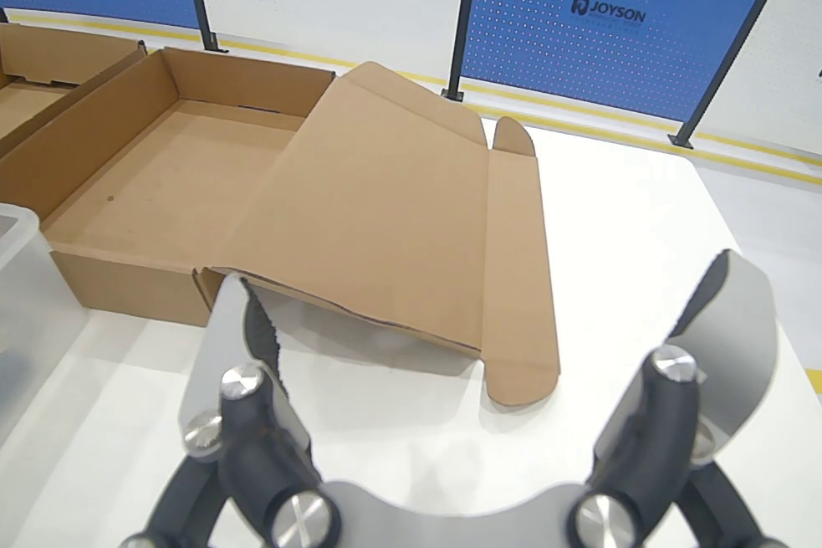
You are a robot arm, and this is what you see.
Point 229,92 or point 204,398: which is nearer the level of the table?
Point 229,92
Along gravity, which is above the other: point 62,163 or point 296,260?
Point 296,260
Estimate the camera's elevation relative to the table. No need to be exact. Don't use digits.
Two hundred seventy-nine millimetres
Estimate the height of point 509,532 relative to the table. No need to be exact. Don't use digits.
Two hundred eleven millimetres
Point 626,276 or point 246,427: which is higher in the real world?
Point 246,427
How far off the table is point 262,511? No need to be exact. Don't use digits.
Two hundred millimetres
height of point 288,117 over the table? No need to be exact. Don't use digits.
Zero millimetres
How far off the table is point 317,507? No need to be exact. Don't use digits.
Two hundred ten millimetres
